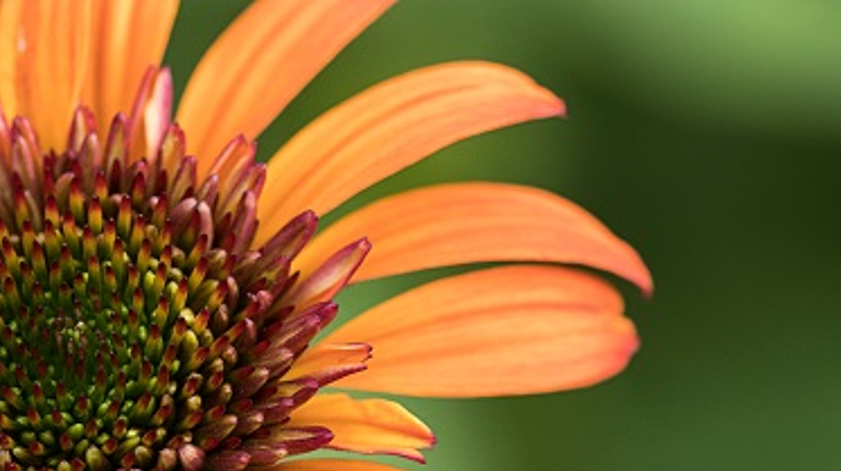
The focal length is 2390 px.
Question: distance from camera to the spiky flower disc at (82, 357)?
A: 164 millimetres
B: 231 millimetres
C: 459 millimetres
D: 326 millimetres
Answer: A

